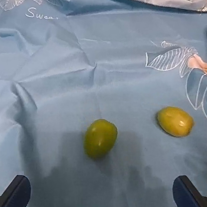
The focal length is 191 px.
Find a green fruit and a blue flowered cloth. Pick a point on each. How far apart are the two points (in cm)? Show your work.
Green fruit: pixel (100, 139), depth ≈ 18.9 cm
Blue flowered cloth: pixel (72, 46), depth ≈ 28.2 cm
Difference in the image plane ≈ 14.7 cm
Depth difference = 28.2 − 18.9 = 9.3 cm
Straight-line distance = √(difference in the image plane² + depth difference²) = √(14.7² + 9.3²) = 17.4 cm
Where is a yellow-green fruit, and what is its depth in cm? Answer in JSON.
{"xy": [175, 120], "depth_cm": 21.1}
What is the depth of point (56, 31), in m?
0.320
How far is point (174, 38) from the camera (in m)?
0.373
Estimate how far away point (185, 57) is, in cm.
28.9
